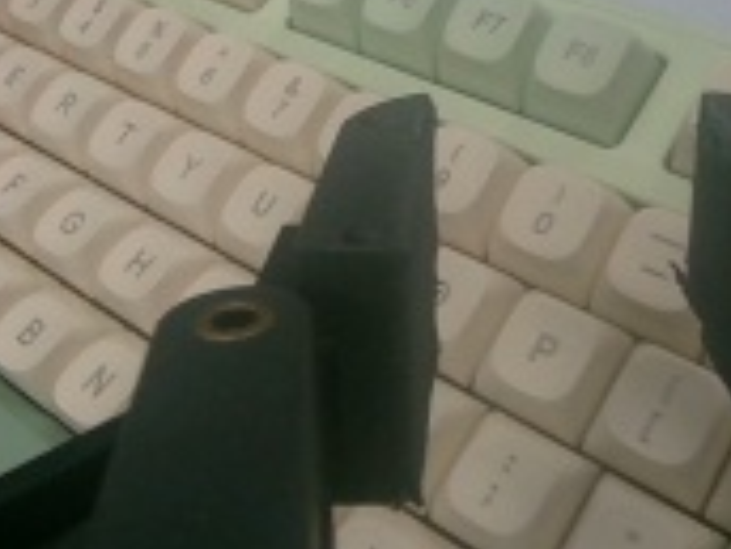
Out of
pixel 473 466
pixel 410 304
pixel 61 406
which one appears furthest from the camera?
pixel 61 406

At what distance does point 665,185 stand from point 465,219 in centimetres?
3.2

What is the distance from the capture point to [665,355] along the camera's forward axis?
4.91 inches

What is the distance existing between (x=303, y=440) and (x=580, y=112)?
0.326 feet

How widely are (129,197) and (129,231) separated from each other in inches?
0.48

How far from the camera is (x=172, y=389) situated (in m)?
0.069

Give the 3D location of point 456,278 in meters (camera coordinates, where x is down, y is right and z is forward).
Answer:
(0.001, 0.014, 0.141)

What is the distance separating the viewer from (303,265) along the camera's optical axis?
7.8cm

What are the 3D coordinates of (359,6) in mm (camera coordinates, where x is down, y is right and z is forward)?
(-51, -1, 173)

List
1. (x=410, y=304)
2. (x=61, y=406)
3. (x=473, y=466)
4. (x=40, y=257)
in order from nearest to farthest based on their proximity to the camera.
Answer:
(x=410, y=304), (x=473, y=466), (x=61, y=406), (x=40, y=257)

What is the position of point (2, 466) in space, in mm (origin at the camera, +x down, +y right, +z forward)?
(28, -54, 151)

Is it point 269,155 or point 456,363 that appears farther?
point 269,155

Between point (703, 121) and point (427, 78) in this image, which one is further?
point (427, 78)

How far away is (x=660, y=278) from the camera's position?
0.127 m

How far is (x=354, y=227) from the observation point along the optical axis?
0.261 ft

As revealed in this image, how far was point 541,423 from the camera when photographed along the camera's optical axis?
0.130 meters

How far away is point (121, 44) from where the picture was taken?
192mm

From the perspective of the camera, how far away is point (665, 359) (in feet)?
0.407

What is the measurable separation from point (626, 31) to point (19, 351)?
114 mm

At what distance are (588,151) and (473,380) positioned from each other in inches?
1.68

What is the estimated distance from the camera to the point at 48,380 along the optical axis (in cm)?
16.2

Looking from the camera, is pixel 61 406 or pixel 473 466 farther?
pixel 61 406

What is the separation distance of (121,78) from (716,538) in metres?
0.142
